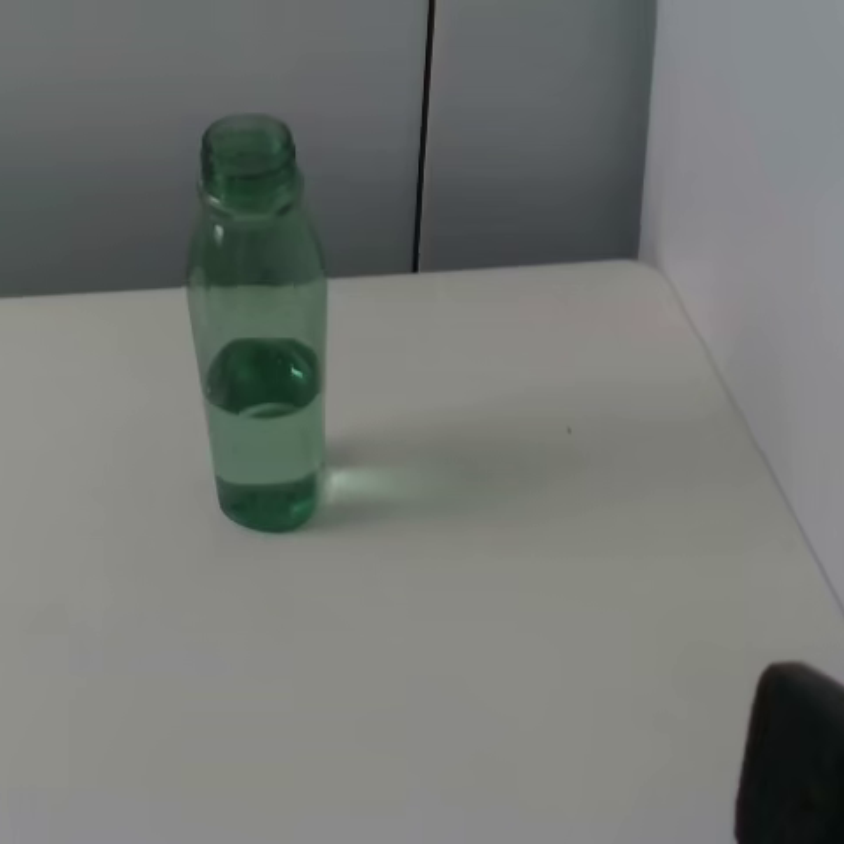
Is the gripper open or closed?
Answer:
Can't tell from this view
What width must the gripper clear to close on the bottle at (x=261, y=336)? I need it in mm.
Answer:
63 millimetres.
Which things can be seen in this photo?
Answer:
Green bottle, white tabletop, grey panels, white wall, dark object at the edge
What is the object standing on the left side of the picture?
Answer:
It is a green see-through bottle without a cap, partly filled with clear liquid.
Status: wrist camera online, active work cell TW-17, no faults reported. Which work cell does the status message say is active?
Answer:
TW-17
